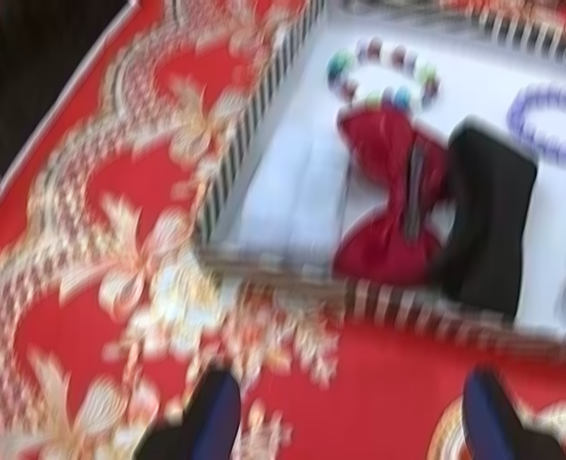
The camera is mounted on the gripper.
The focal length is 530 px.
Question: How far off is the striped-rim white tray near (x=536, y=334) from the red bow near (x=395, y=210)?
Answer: Around 9.6 cm, point to point.

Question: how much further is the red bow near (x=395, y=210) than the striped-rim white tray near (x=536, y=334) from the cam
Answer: It's 5.7 cm deeper.

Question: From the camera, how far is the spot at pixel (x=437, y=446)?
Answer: Roughly 22.4 cm.

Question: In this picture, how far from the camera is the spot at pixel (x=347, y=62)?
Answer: It's roughly 35.1 cm from the lens.

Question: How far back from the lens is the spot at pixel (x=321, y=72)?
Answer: 35.2 cm from the camera.

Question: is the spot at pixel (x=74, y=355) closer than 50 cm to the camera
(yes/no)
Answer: Yes

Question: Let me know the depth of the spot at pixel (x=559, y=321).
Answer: Depth: 24.8 cm.

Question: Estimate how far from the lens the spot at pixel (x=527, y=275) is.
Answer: It's roughly 26.3 cm from the lens.

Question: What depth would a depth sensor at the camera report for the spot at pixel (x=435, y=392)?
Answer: 23.8 cm or so.

